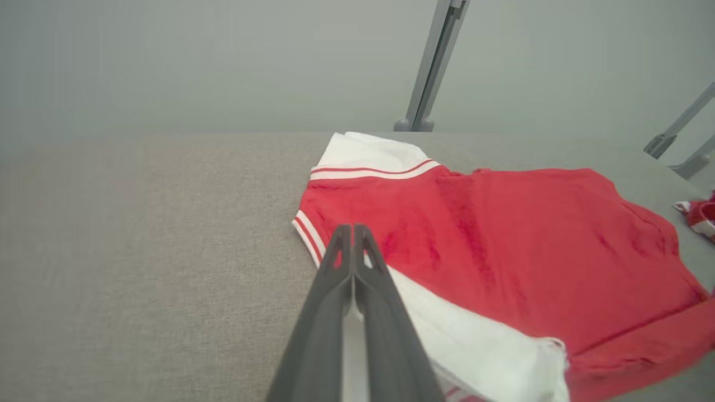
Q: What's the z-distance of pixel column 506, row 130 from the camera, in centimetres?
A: roughly 80.7 centimetres
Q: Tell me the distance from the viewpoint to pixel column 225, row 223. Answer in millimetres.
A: roughly 250 millimetres
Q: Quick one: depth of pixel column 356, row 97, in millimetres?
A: roughly 637 millimetres
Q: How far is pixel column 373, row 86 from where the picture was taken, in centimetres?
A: roughly 62.7 centimetres
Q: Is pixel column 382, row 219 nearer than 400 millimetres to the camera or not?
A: yes
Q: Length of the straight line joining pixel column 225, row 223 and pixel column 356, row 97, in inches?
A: roughly 19.4 inches
